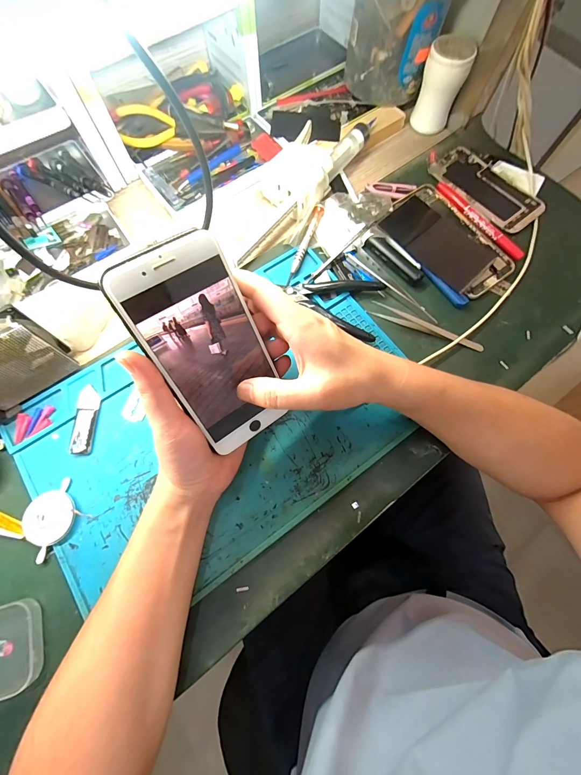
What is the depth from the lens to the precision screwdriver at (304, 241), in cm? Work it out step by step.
Opposite edges: (321, 206), (286, 287)
True span across the view ≈ 10.4 cm
Apparent span = √((321 - 286)² + (287 - 206)²) = 88 px
Focal length ≈ 310 px
Distance from the camera = focal length · true span / apparent span = 310 · 10.4 / 88 = 36.6 cm
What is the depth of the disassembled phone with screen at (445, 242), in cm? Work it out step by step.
Opposite edges: (396, 202), (493, 288)
True span across the view ≈ 15.7 cm
Apparent span = √((493 - 396)² + (288 - 202)²) = 130 px
Distance from the camera = focal length · true span / apparent span = 310 · 15.7 / 130 = 37.4 cm
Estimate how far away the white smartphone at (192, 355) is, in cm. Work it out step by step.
Opposite edges: (145, 249), (262, 431)
True span across the view ≈ 15.7 cm
Apparent span = √((262 - 145)² + (431 - 249)²) = 216 px
Distance from the camera = focal length · true span / apparent span = 310 · 15.7 / 216 = 22.5 cm
